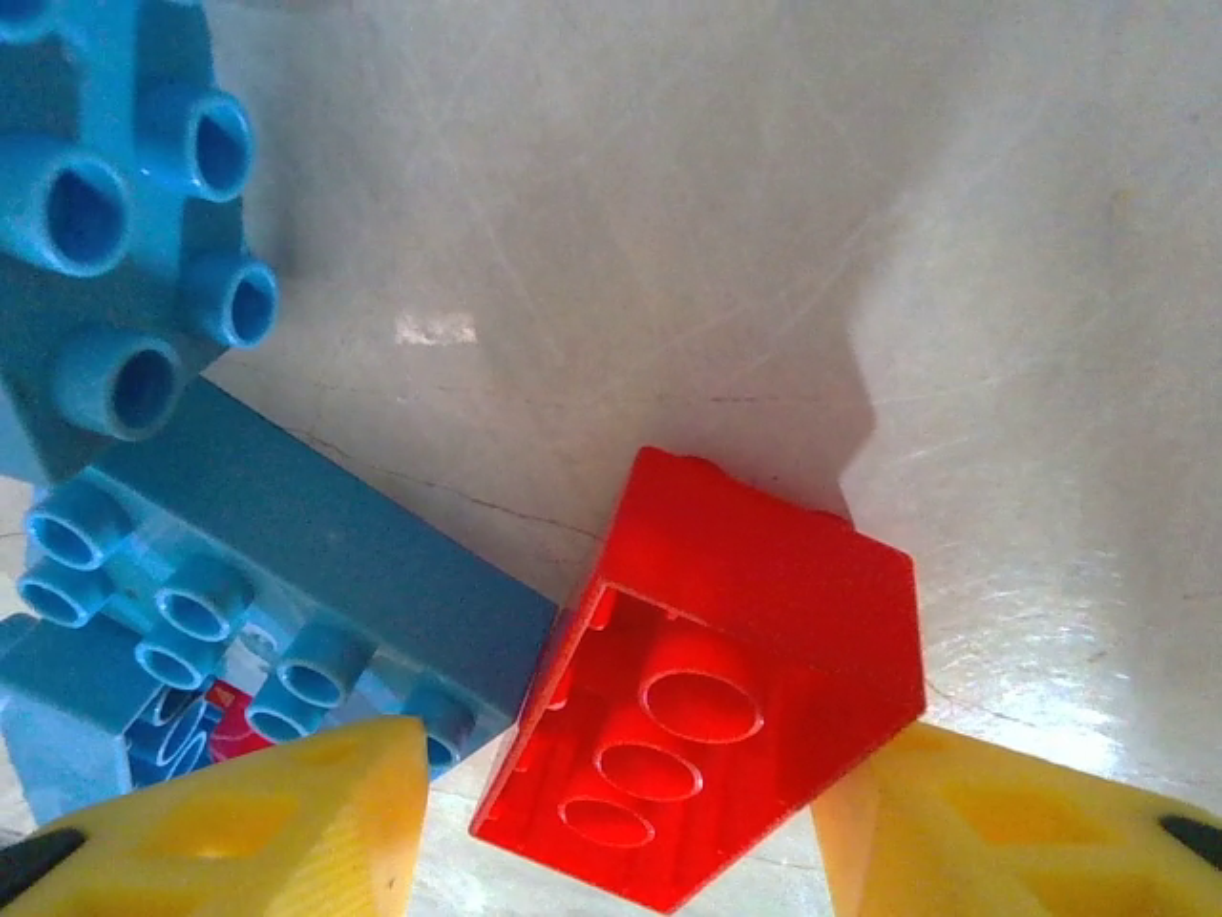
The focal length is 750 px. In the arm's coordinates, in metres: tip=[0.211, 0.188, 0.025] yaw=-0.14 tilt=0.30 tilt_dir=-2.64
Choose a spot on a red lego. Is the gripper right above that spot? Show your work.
Red lego: pixel (732, 660)
Spot straight below the gripper: (614, 744)
Offset right in the image: about 0.013 m
Offset up in the image: about 0.024 m
Image right, in the arm's axes = (cos(yaw), sin(yaw)) = (cos(-0.14), sin(-0.14)) = (0.990, -0.140)
Image up, in the arm's axes = (-sin(yaw), cos(yaw)) = (0.140, 0.990)
Move = offset right * image right + offset up * image up = 0.013 * (0.990, -0.140) + 0.024 * (0.140, 0.990) = (0.016, 0.022) m
Target = tip + move = (0.211, 0.188) + (0.016, 0.022) = (0.227, 0.210) m
Distance to move = sqrt(0.016^2 + 0.022^2) = 0.027 m
Lined up (within 0.02 m)? 0.027 >= 0.02, so no
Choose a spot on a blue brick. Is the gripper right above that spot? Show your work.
Blue brick: pixel (214, 535)
Spot straight below the gripper: (614, 744)
Offset right in the image: about -0.047 m
Offset up in the image: about 0.027 m
Image right, in the arm's axes = (cos(yaw), sin(yaw)) = (cos(-0.14), sin(-0.14)) = (0.990, -0.140)
Image up, in the arm's axes = (-sin(yaw), cos(yaw)) = (0.140, 0.990)
Move = offset right * image right + offset up * image up = -0.047 * (0.990, -0.140) + 0.027 * (0.140, 0.990) = (-0.043, 0.033) m
Target = tip + move = (0.211, 0.188) + (-0.043, 0.033) = (0.168, 0.221) m
Distance to move = sqrt((-0.043)^2 + 0.033^2) = 0.054 m
Lined up (within 0.02 m)? 0.054 >= 0.02, so no
